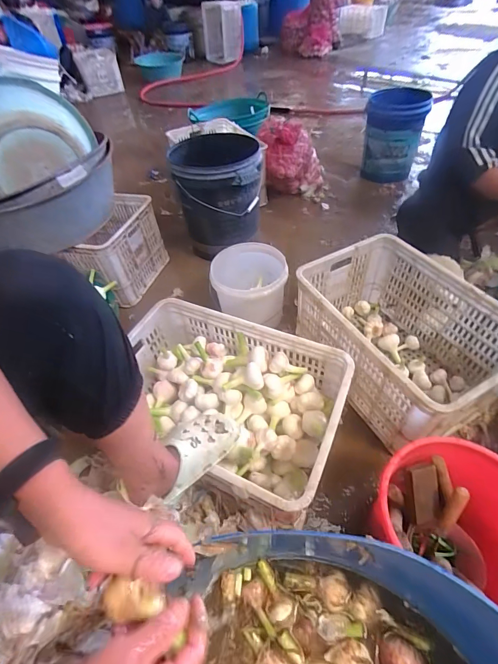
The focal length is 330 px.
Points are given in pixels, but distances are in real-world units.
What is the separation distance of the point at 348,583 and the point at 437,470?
278 mm

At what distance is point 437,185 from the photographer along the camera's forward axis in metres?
1.12

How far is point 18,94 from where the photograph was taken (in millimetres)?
965

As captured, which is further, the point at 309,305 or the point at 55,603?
the point at 309,305

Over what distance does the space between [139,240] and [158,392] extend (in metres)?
0.65

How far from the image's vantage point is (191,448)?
1.856 feet

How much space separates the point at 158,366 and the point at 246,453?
0.38 m

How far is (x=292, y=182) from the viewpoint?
1.70m

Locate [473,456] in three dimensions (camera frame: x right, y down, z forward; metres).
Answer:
(0.430, 0.238, 0.634)

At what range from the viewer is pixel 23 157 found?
37.19 inches

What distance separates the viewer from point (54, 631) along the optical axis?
341 millimetres

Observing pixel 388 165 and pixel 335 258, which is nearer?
pixel 335 258

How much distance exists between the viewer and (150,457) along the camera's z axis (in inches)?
20.00

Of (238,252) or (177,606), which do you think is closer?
(177,606)

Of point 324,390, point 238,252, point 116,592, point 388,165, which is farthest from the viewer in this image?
point 388,165

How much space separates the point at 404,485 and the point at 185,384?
547 mm

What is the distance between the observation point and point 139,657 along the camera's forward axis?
25.8cm

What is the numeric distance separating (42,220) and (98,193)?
0.643ft

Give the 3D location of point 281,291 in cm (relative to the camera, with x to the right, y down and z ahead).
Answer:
(10.1, -12.8, 104.3)

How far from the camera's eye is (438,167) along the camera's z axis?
110.1cm

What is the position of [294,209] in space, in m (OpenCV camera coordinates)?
(0.238, -0.645, 1.746)

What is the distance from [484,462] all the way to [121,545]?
0.66m

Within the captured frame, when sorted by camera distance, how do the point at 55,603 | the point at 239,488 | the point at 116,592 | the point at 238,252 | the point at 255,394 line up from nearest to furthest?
the point at 116,592, the point at 55,603, the point at 239,488, the point at 255,394, the point at 238,252
